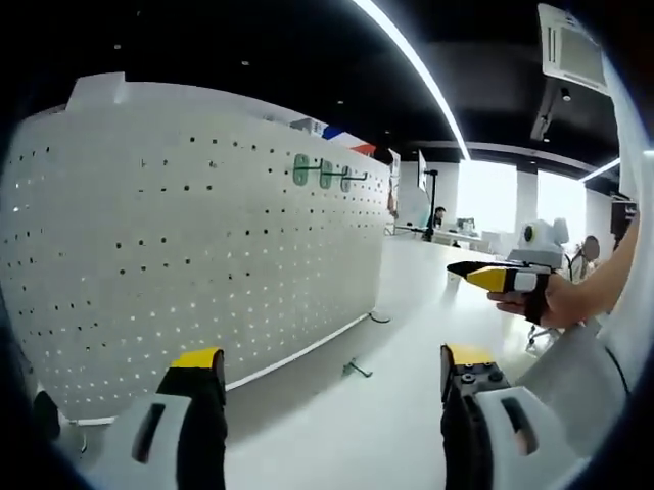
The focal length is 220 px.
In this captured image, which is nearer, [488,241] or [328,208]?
[328,208]

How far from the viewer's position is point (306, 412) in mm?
233

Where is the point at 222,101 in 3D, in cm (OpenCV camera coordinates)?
(-140.5, -191.7, 205.4)

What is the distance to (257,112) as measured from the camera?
2.465m

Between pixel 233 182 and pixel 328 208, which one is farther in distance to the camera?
pixel 328 208

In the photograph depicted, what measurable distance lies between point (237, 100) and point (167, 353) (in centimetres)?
312.1

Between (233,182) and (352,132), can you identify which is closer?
(233,182)

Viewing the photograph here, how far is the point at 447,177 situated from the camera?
4765 millimetres

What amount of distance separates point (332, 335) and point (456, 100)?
3.748m

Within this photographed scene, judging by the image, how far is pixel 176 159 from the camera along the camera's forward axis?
0.160m

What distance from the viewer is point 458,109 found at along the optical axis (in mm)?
2617

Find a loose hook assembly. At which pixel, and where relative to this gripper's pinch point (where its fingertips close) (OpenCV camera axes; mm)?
(356,368), offset (46, 152, 205)

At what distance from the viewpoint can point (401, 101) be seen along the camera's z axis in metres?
2.748

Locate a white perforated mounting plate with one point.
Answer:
(194, 245)

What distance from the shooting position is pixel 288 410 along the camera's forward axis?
0.763 feet

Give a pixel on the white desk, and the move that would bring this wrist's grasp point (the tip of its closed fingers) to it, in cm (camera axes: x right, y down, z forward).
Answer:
(410, 307), offset (23.2, 11.8, 45.4)

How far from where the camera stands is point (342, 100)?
2.821 metres

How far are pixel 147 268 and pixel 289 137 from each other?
9.20 inches

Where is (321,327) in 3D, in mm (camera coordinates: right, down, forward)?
(-18, 148, 392)

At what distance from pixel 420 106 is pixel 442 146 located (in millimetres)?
1919
